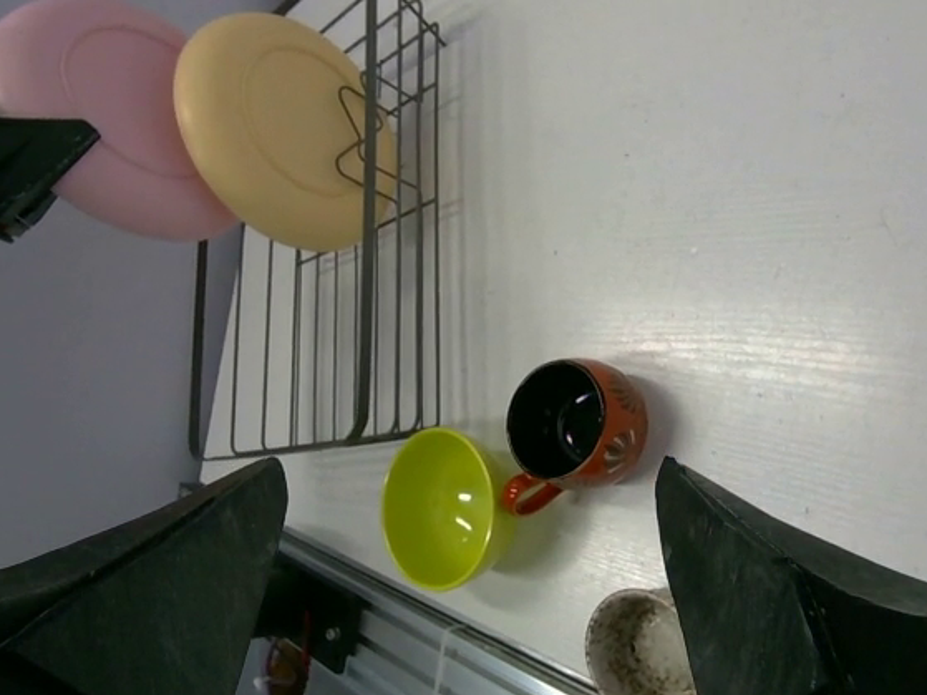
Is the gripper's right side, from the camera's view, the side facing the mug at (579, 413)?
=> Yes.
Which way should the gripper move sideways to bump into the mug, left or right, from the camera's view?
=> Right.
